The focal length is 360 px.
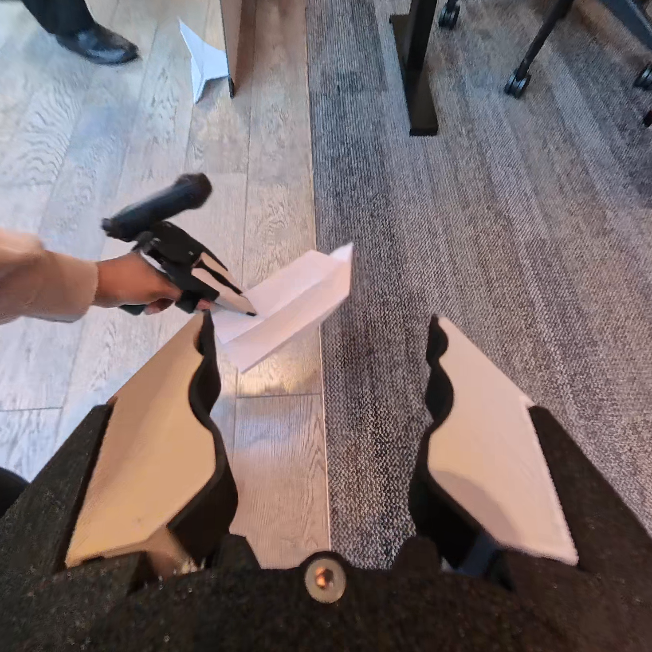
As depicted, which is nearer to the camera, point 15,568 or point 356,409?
point 15,568

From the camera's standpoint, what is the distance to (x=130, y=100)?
1.10m

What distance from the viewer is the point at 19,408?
67.0 cm

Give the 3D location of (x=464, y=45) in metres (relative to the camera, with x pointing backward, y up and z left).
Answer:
(-1.224, 0.887, -0.442)

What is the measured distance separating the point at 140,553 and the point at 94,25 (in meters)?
1.65

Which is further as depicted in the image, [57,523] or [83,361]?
[83,361]

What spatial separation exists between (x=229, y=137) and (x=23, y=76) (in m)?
0.73

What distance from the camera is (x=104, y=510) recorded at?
62 millimetres

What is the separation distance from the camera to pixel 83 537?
2.28 inches

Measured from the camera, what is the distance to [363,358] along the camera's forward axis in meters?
0.72

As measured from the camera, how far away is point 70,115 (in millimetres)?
1074

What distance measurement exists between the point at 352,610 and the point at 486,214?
0.98 m

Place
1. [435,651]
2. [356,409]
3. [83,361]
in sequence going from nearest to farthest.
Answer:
[435,651] < [356,409] < [83,361]

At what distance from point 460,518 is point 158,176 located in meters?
1.09

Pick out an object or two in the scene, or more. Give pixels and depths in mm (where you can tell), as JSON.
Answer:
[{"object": "grey woven carpet", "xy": [544, 294], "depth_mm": 788}, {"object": "wooden panel", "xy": [233, 4]}, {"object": "black desk leg", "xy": [422, 31], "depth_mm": 1026}, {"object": "pale wood-plank floor", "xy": [37, 147], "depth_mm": 1013}]

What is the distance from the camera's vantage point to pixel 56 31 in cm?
118.9

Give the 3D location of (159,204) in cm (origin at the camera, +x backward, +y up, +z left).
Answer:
(-38.8, 12.5, 17.7)

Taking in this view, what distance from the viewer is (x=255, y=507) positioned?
586 millimetres
